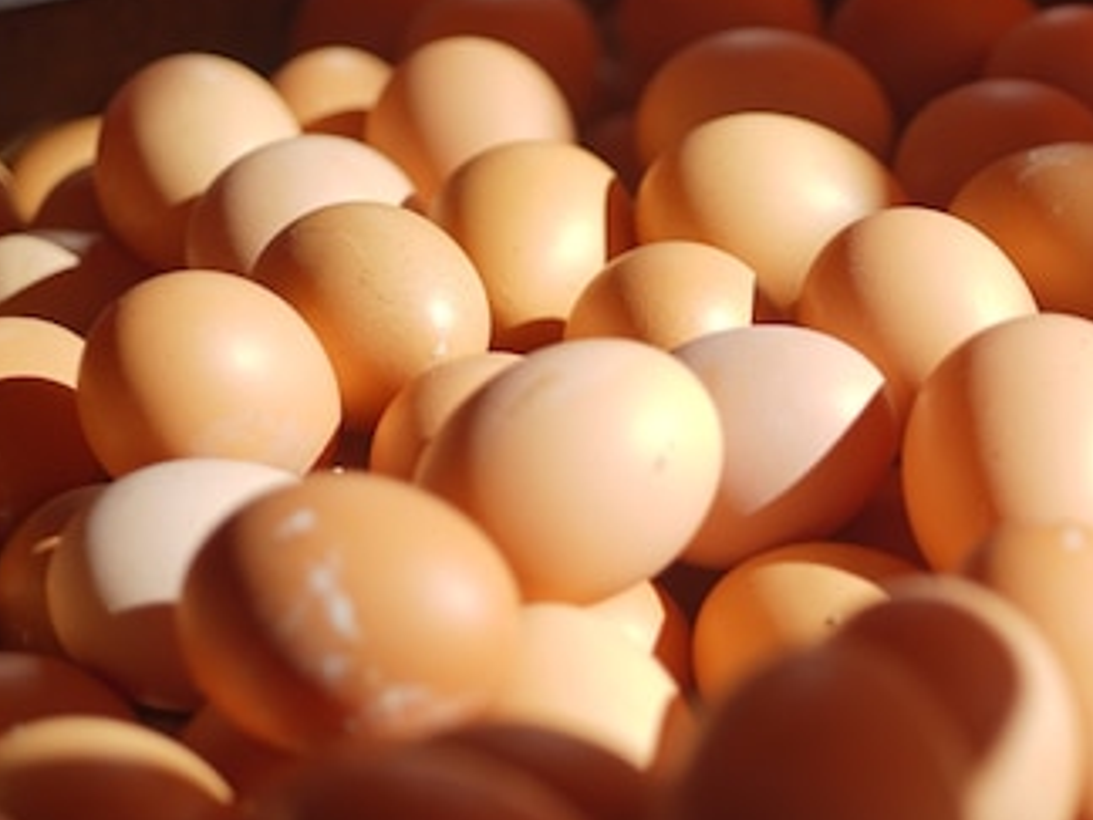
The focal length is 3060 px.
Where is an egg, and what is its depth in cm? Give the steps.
Pixel: (349, 612)
Edge pixels: (177, 615), (517, 612)
Apparent size = √((517 − 177)² + (615 − 612)²) = 340 px
Physical size ≈ 5.4 cm
Depth = focal length × physical size / apparent size = 3060 × 5.4 / 340 = 48.6 cm
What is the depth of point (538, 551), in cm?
52.4
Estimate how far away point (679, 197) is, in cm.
63.4
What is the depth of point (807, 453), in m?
0.562
